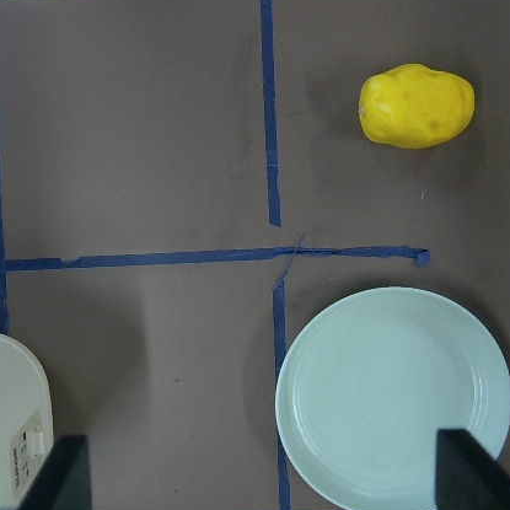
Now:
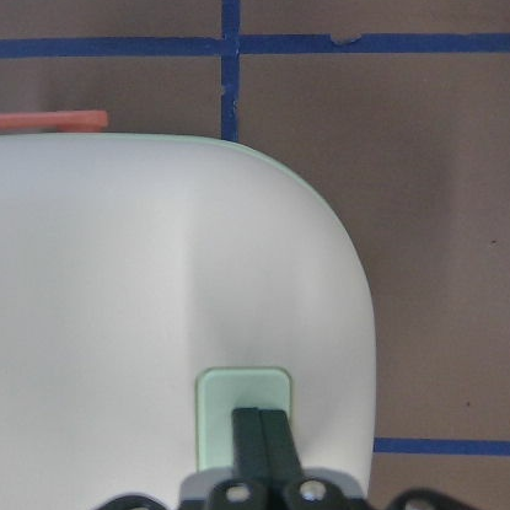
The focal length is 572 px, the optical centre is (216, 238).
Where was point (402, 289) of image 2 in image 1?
[121, 414]
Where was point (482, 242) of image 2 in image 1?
[168, 381]
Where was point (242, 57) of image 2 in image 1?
[7, 273]
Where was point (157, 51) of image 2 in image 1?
out of view
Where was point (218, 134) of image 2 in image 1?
out of view
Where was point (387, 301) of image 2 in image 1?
[113, 423]
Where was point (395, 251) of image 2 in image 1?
[114, 389]
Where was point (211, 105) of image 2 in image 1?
out of view
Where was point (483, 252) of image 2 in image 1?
[170, 387]
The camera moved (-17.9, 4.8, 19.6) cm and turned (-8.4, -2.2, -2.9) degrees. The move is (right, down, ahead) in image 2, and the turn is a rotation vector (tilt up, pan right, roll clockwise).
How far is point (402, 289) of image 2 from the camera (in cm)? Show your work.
Match in image 1: (121, 414)
Lens distortion: small
Without the rotation = (121, 414) rotated by (8.4, 2.2, 2.9) degrees = (140, 321)
Shift in x = 140 - 402 = -262 px
Pixels from centre = 140 - 216 = -76 px
Depth = (focal length * move right - pixels from centre * move ahead) / shift = (572 * (-17.9) - (-76) * 19.6) / (-262) = (-10238.8 - (-1489.6)) / (-262) = -8749.2 / (-262) = 33.4 cm
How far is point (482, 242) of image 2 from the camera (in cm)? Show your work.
Match in image 1: (168, 381)
Lens distortion: small
Without the rotation = (168, 381) rotated by (8.4, 2.2, 2.9) degrees = (186, 292)
Shift in x = 186 - 482 = -296 px
Pixels from centre = 186 - 216 = -30 px
Depth = (focal length * move right - pixels from centre * move ahead) / shift = (572 * (-17.9) - (-30) * 19.6) / (-296) = (-10238.8 - (-588)) / (-296) = -9650.8 / (-296) = 32.6 cm
